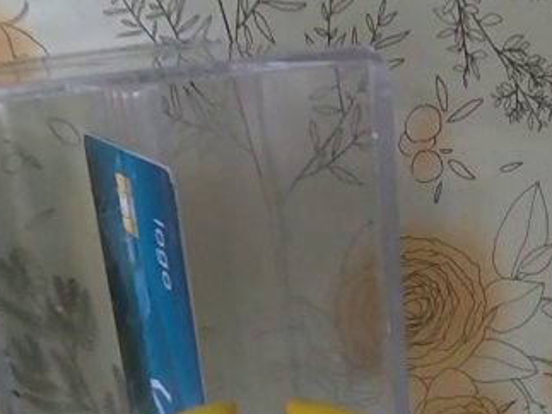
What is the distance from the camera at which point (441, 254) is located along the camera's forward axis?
0.172 meters

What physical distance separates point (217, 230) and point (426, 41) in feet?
0.219

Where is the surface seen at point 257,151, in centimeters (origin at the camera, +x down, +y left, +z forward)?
(-1.3, 0.5, 15.9)

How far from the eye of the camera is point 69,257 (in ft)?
0.496

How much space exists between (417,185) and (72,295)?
0.087m

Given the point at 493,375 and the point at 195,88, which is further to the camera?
the point at 493,375

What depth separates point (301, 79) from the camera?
156mm

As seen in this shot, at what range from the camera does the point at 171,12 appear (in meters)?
0.148

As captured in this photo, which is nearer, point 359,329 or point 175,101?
point 175,101

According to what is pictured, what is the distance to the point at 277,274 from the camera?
168 millimetres

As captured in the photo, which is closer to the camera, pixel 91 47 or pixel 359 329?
pixel 91 47

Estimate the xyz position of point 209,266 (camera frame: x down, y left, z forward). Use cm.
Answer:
(1.4, 1.7, 16.5)

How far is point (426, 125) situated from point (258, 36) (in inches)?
1.81

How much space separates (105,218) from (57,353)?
0.124 feet

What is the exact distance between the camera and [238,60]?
0.153 m

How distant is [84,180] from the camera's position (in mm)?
148

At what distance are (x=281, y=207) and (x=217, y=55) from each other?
4.0 cm

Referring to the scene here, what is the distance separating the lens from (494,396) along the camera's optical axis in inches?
7.29

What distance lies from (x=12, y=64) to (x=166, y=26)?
0.036 meters

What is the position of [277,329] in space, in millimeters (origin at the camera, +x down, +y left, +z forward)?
(31, 0, 172)

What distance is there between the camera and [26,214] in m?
0.148
